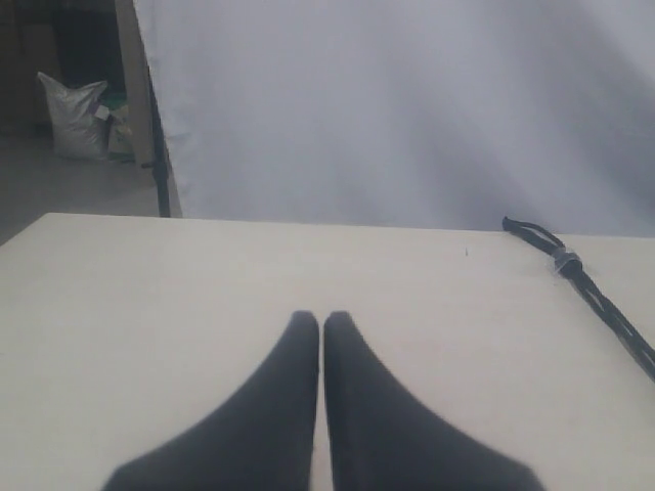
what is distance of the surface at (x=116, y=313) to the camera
The depth is 51.8 cm.
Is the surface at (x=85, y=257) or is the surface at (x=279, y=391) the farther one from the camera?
The surface at (x=85, y=257) is the farther one.
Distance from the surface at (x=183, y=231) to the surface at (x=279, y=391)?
Roughly 67.3 cm in a straight line.
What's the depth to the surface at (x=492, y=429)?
About 38.4 cm.
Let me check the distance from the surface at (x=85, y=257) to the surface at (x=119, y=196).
About 217.3 cm apart.
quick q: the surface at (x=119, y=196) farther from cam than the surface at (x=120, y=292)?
yes
